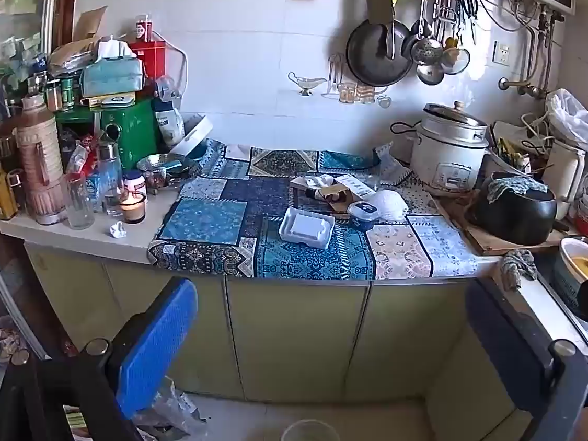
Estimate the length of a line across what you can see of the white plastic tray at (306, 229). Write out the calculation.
Physical size: about 12.6 cm
Opposite edges: (281, 222), (332, 234)
Size in the image = sqrt((332 - 281)^2 + (234 - 222)^2) = 52 px
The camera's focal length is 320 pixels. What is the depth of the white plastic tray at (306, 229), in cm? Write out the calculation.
Distance from the camera = focal length * physical size / size in the image = 320 * 12.6 / 52 = 77.5 cm
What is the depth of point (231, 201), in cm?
87.9
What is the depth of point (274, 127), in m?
1.169
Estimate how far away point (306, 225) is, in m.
0.738
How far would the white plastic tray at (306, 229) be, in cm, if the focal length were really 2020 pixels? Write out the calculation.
Distance from the camera = focal length * physical size / size in the image = 2020 * 12.6 / 52 = 489.5 cm
